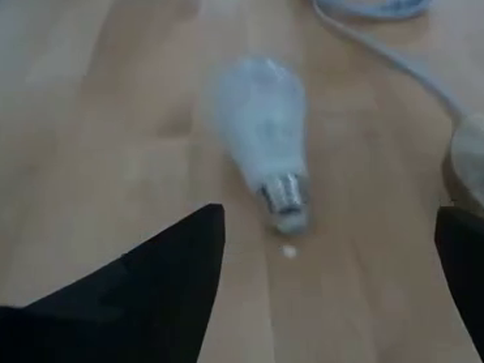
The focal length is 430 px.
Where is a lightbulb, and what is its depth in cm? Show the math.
Pixel: (272, 141)
Endpoints: (227, 147), (303, 144)
Size in the image = √((303 − 227)² + (147 − 144)²) = 76 px
True size ≈ 4.0 cm
Depth = focal length × true size / size in the image = 430 × 4.0 / 76 = 22.6 cm
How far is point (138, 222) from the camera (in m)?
0.23
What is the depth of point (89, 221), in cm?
23.1
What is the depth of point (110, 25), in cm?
38.2
